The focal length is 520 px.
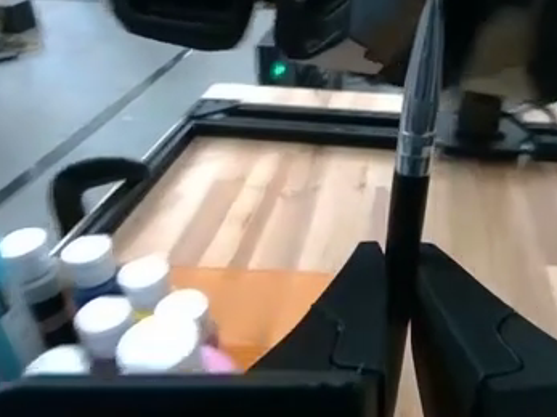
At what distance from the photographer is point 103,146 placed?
2483 mm

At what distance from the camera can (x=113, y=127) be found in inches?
104.62

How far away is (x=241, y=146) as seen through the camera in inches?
26.43

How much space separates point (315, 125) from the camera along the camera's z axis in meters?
0.683

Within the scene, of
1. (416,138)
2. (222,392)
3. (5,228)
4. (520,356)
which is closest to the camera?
(222,392)

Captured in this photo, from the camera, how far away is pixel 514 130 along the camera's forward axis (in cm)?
62.7

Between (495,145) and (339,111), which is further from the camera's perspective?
(339,111)

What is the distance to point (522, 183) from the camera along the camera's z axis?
56.8cm

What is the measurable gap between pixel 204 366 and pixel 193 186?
0.408 m

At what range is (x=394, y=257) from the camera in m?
0.093

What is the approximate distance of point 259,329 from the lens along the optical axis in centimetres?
41.0

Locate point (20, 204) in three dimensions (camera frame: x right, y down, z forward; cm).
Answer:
(-97.2, -1.8, 212.5)

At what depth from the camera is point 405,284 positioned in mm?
90

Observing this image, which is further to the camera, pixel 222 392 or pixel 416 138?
pixel 416 138

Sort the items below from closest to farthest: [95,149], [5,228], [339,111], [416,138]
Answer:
[416,138] < [339,111] < [5,228] < [95,149]

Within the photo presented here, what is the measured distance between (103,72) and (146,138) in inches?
39.74

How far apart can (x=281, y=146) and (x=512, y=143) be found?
0.289 meters

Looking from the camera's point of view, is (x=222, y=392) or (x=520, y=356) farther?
(x=520, y=356)

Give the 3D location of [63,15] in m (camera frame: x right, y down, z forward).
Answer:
(-1.682, -1.536, 4.301)

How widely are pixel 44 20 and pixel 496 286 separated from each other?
4.522 metres

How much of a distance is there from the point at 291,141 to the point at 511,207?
0.287 metres

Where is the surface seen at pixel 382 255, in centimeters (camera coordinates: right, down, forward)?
(2.0, 0.9, 9.7)

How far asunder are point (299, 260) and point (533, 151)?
33.3 cm
